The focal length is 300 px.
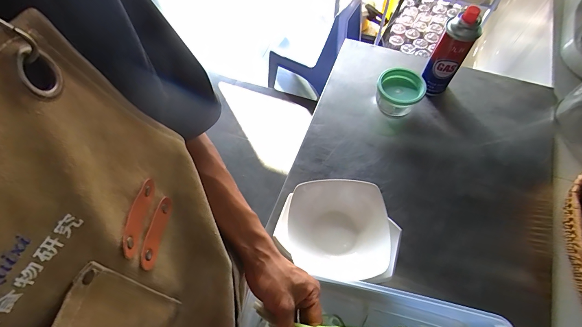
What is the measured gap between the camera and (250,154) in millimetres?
1560

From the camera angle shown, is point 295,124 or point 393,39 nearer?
point 393,39

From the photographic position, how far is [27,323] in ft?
0.556

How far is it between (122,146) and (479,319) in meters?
0.504

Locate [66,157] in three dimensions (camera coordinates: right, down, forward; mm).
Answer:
(-127, -4, 168)

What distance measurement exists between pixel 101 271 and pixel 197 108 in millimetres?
205

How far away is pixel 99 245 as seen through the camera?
0.642 feet

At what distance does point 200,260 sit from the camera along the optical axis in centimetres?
30.0

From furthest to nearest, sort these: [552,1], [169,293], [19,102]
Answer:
[552,1], [169,293], [19,102]

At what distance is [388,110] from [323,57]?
0.945m

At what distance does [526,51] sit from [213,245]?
1.341 metres

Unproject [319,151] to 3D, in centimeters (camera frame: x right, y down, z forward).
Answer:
(6.2, -2.5, 64.7)

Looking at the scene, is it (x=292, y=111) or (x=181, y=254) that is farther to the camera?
(x=292, y=111)

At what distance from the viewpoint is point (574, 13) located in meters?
0.787

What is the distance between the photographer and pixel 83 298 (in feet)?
0.620

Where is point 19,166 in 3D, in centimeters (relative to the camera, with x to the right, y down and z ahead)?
(-13.4, 0.1, 14.7)

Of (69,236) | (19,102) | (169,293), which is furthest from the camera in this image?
(169,293)

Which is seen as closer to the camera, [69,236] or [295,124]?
[69,236]

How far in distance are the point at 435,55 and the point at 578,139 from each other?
1.198 ft

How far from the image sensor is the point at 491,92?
71.1 cm

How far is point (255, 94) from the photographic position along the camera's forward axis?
1.805 m

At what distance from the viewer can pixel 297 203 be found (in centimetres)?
53.5

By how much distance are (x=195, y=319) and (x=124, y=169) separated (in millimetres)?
173
